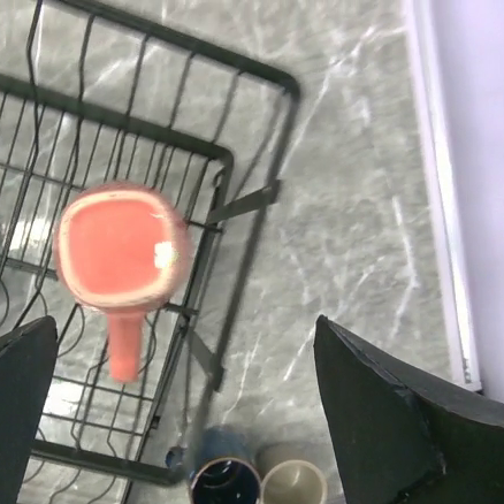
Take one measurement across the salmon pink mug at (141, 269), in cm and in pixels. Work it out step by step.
Real size ≈ 4.7 cm
Opposite edges: (80, 302), (189, 244)
Size in pixels = √((189 - 80)² + (302 - 244)²) = 123 px
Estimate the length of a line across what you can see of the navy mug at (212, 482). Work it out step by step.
Real size ≈ 6.3 cm
Opposite edges: (190, 495), (251, 460)
Size in pixels = √((251 - 190)² + (495 - 460)²) = 70 px
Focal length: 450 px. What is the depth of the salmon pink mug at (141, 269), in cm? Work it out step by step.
Distance from the camera = focal length · real size / size in pixels = 450 · 4.7 / 123 = 17.2 cm
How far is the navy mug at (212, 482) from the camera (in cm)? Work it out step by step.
Distance from the camera = focal length · real size / size in pixels = 450 · 6.3 / 70 = 40.5 cm
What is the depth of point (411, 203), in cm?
48.6
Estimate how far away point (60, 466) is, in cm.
43.9
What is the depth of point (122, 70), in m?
0.44
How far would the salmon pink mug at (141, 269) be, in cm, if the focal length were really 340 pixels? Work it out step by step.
Distance from the camera = focal length · real size / size in pixels = 340 · 4.7 / 123 = 13.0 cm
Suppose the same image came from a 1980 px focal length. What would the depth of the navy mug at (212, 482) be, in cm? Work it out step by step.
Distance from the camera = focal length · real size / size in pixels = 1980 · 6.3 / 70 = 178.2 cm
